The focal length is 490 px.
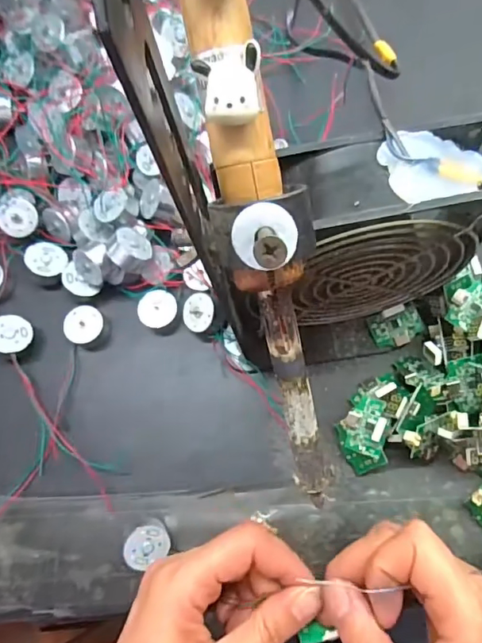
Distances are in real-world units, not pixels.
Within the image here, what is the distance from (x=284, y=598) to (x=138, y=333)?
0.176 meters

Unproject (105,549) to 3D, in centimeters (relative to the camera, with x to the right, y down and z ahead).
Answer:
(-7.4, 12.7, 27.5)

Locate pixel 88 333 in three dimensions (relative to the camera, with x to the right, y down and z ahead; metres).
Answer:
(-0.091, 0.008, 0.307)

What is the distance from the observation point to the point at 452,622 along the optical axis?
18.1 centimetres

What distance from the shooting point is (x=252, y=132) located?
0.154 meters

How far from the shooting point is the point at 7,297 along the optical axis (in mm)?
324

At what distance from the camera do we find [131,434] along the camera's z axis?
0.965ft

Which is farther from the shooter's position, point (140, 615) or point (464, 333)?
point (464, 333)

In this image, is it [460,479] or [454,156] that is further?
[460,479]

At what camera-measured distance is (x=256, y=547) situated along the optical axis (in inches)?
8.41

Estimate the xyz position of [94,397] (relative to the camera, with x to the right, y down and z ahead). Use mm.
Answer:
(-86, 46, 302)

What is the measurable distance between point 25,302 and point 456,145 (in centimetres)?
26.4

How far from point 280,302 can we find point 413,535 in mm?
113

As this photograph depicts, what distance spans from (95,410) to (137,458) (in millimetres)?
38

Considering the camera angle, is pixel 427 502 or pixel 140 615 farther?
pixel 427 502

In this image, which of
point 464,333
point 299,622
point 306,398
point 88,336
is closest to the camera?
point 306,398

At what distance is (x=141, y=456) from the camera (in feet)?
0.953

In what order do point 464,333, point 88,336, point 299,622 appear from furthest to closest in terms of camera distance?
point 88,336, point 464,333, point 299,622

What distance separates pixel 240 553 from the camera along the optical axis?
0.212m

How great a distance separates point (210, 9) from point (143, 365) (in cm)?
20.8

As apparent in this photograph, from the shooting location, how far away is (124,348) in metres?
0.314

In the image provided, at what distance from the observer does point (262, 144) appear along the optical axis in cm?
15.7
